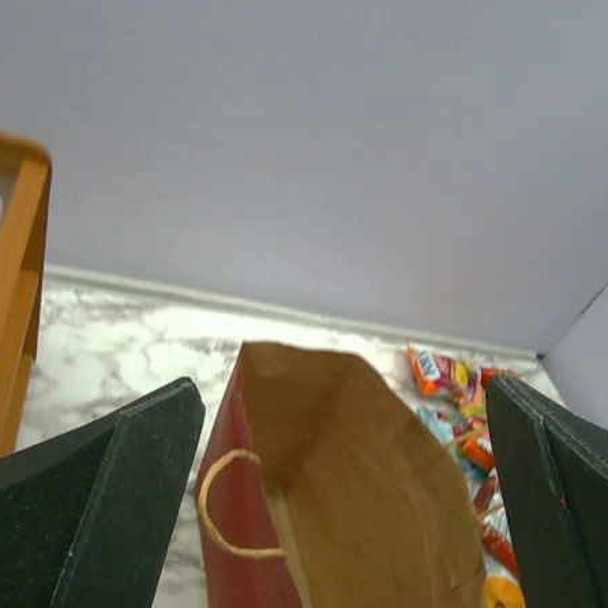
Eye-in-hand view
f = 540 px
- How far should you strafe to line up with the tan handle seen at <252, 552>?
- left 7.5 cm
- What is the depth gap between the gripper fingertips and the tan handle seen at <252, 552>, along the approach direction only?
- 3.5 cm
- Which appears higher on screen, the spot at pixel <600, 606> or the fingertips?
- the fingertips
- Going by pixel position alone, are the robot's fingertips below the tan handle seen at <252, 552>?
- no
